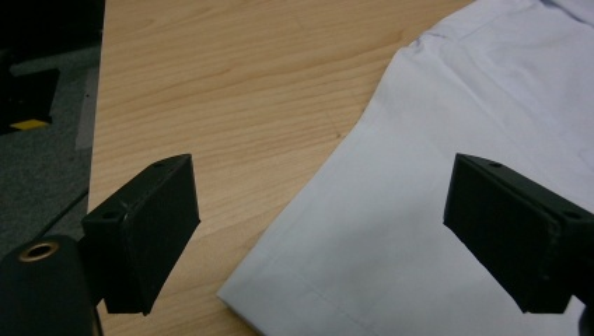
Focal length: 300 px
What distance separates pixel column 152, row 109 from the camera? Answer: 187 mm.
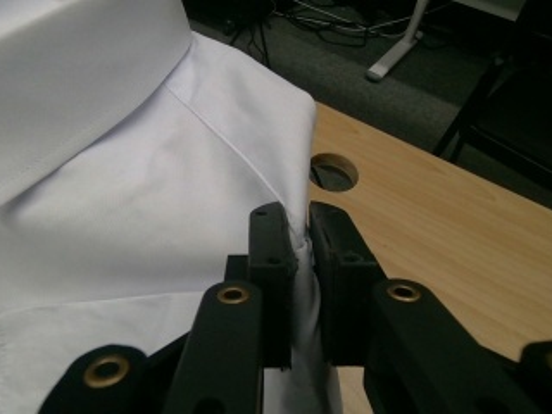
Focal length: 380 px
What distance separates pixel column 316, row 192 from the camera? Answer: 337 mm.
